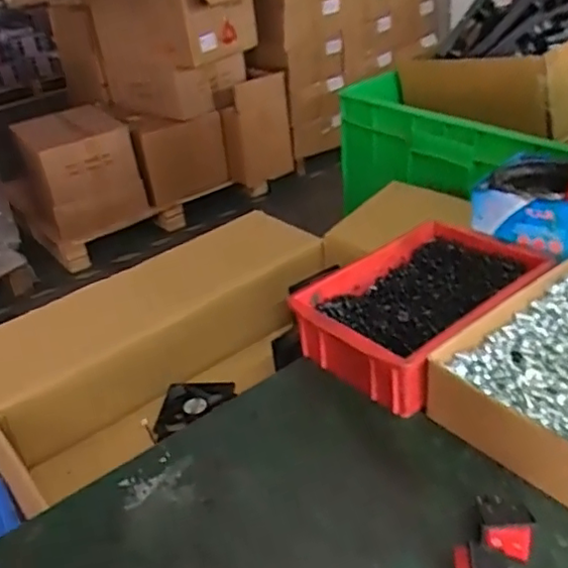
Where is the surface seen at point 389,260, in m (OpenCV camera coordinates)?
(0.098, -0.022, 0.591)

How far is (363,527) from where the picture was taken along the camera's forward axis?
1.292 feet

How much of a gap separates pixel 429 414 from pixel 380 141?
711 millimetres

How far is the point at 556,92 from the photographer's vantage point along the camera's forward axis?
1041 mm

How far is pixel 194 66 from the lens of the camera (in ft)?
8.424

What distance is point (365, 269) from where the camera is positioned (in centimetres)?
57.5

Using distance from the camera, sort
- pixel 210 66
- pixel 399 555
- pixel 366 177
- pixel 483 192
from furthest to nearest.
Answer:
pixel 210 66
pixel 366 177
pixel 483 192
pixel 399 555

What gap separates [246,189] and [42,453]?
2.074 m

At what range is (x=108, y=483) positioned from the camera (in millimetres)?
450

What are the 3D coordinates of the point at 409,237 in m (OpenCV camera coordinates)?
(0.119, -0.044, 0.605)

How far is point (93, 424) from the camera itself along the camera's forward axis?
0.829 m

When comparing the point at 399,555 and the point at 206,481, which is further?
the point at 206,481

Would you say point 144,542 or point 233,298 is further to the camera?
point 233,298

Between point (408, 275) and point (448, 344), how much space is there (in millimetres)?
143

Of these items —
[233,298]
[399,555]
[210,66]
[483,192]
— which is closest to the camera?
[399,555]

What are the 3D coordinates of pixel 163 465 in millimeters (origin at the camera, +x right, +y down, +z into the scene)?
(-89, 135, 461)

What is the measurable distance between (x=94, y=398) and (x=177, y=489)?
41.4 centimetres

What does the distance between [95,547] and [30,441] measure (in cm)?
43.1

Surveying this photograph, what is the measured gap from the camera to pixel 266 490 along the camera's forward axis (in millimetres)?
427

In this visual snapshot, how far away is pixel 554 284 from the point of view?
52.2 centimetres

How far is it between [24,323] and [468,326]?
24.98 inches

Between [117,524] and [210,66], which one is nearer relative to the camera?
[117,524]

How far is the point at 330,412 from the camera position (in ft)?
1.599
